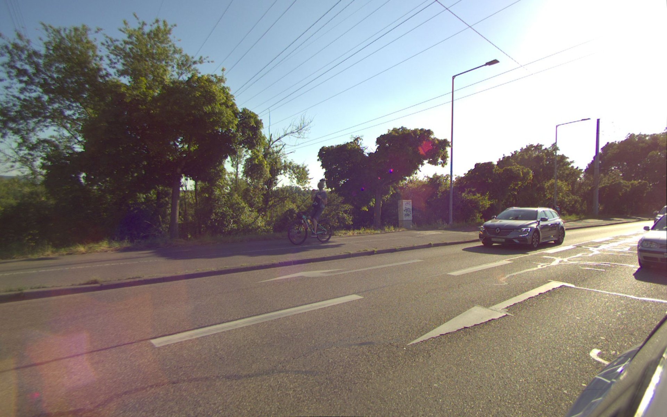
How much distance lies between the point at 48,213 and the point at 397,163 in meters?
13.5

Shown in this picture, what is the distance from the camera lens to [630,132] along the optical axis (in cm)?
7533

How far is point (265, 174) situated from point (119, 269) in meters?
9.66

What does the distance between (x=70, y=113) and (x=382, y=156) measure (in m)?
11.5

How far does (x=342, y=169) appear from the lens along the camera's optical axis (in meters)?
16.1

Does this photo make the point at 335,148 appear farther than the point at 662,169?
No

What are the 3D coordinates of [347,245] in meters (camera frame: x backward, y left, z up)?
(-10.83, -0.58, -1.23)

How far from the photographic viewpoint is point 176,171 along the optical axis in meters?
10.3

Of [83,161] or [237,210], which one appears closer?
[83,161]

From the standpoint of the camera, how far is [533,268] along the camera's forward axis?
8084 mm

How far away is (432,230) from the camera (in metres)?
16.2

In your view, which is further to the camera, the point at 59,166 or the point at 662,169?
the point at 662,169

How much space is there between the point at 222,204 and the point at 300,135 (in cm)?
540

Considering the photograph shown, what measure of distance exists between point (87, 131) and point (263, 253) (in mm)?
5267

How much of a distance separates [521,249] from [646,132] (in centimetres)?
8752

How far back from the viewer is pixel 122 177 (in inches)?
372

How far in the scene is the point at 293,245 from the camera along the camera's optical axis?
10.4 m

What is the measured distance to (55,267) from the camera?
6861mm

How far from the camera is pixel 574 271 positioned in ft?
25.2

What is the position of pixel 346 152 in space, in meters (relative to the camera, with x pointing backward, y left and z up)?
(-14.58, -0.74, 2.11)

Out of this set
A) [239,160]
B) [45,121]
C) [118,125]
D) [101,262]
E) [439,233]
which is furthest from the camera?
[239,160]

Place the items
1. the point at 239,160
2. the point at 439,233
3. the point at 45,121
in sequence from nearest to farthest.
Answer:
the point at 45,121, the point at 439,233, the point at 239,160

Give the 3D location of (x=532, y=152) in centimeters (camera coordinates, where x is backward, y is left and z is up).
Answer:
(-3808, -2250, 553)
